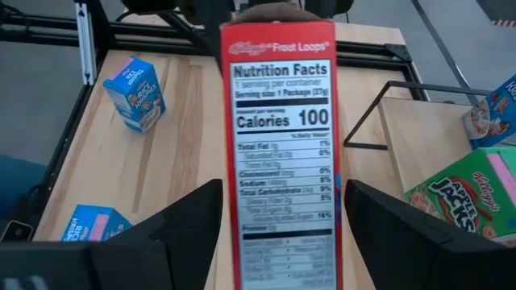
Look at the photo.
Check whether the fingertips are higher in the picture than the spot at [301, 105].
No.
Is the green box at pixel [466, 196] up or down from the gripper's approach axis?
In the gripper frame, the vertical direction toward the green box at pixel [466, 196] is down.
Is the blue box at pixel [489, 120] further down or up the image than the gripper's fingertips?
In the image, the blue box at pixel [489, 120] appears further up.
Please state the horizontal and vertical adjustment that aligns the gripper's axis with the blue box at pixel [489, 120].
The alignment correction needed for the blue box at pixel [489, 120] in the gripper's own frame is 30.6 centimeters right and 3.6 centimeters down.
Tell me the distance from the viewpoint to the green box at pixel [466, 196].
24.4 centimeters or so.
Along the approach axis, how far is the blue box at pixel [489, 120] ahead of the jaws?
About 25.4 centimeters.
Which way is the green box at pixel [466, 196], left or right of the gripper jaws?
It's right for the green box at pixel [466, 196].
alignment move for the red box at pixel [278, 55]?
Translate 0.4 centimeters left and 5.4 centimeters up.
